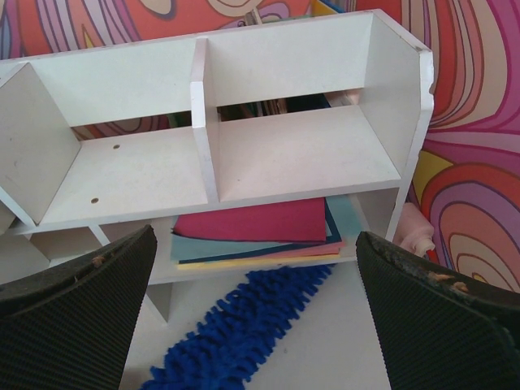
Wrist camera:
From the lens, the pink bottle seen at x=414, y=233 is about 20 in away.
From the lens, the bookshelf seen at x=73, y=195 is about 14 in away.
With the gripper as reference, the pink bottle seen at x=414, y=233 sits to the right.
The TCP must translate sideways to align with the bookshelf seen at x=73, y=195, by 8 in left.
